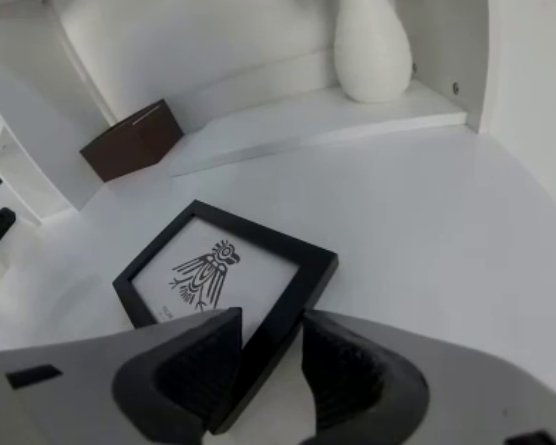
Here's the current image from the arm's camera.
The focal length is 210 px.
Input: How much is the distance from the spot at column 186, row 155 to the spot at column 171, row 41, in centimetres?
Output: ~26.0 centimetres
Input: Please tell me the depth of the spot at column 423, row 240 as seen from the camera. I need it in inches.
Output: ~5.1 inches
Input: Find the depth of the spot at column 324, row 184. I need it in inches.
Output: ~7.7 inches
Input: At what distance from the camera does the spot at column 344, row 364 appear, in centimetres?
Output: ~6.9 centimetres
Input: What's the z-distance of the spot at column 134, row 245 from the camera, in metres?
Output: ~0.222 metres
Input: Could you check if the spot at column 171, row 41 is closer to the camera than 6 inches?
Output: nope
